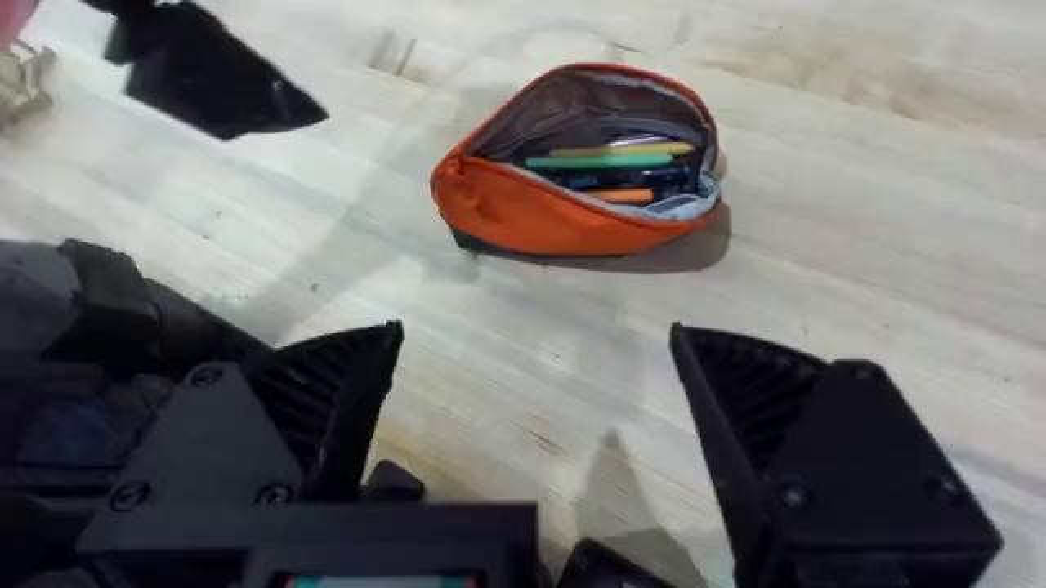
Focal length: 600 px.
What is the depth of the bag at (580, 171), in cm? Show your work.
Real size ≈ 16.0 cm
Opposite edges: (580, 62), (580, 268)
Size in the image = 268 − 62 = 206 px
Depth = focal length × real size ÷ size in the image = 600 × 16.0 ÷ 206 = 46.6 cm
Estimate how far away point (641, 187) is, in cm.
45.4
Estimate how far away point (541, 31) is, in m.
0.56
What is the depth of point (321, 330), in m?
0.54
